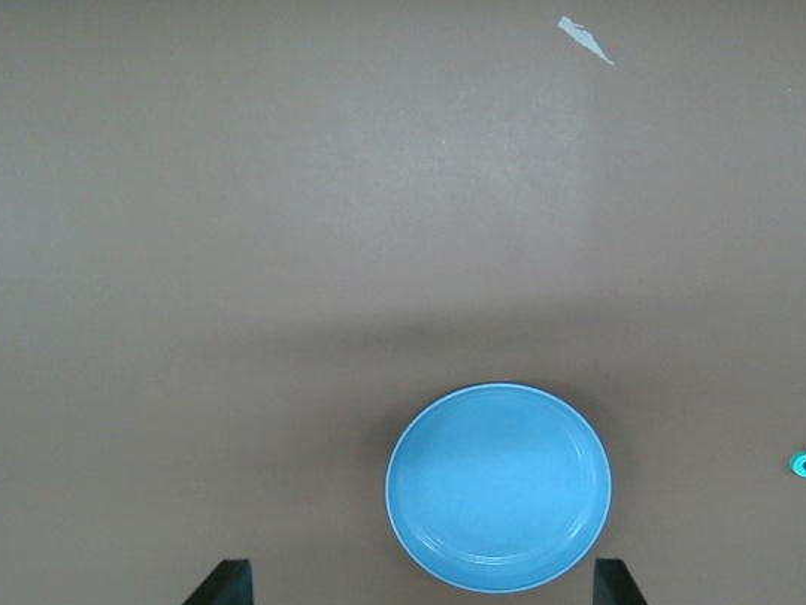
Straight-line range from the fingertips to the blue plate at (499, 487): 14.5 in.
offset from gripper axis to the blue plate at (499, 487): Right: 1.7 in, then down: 3.6 in.
